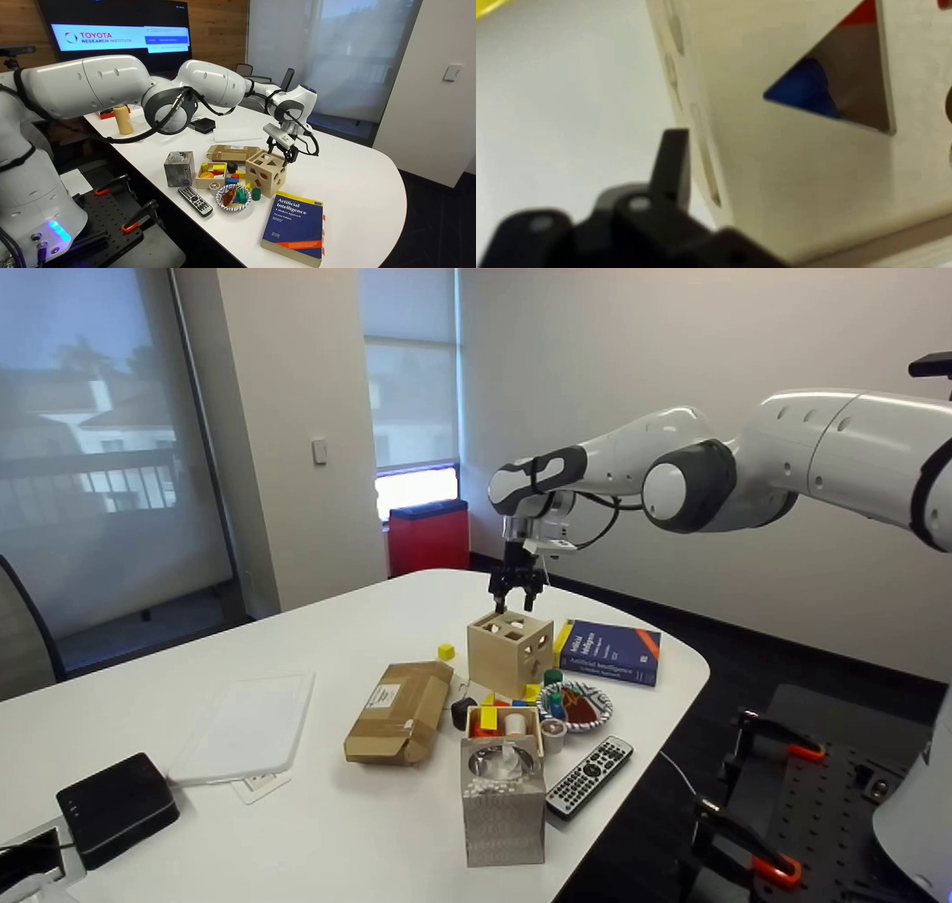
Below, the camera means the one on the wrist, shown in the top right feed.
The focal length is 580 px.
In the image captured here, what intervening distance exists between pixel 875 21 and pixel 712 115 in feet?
0.197

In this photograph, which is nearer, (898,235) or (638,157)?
(898,235)

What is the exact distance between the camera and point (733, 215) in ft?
0.623

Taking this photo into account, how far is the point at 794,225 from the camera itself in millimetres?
195

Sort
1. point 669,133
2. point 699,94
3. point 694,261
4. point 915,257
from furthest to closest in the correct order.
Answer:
point 915,257, point 699,94, point 669,133, point 694,261

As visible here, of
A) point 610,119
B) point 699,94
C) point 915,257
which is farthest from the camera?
point 610,119

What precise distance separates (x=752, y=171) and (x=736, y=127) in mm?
16

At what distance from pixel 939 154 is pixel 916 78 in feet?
0.097

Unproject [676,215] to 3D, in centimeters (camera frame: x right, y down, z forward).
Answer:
(-0.7, 1.6, 11.5)

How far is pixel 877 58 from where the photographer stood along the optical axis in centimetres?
18.6

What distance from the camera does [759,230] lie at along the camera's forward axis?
0.193 meters

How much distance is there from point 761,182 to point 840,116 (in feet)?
0.113

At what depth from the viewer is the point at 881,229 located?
20.3 cm

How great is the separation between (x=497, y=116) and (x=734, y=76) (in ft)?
0.557

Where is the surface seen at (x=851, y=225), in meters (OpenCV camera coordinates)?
(0.047, 0.031, 0.200)

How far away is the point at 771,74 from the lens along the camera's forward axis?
17.8cm

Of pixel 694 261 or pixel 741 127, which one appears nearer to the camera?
pixel 694 261

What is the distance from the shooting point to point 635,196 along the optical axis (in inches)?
4.76

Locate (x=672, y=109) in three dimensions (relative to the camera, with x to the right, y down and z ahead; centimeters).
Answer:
(-2.3, -1.4, 32.1)

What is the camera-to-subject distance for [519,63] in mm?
294

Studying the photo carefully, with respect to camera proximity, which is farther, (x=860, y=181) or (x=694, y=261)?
(x=860, y=181)

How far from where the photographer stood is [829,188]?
0.194 meters
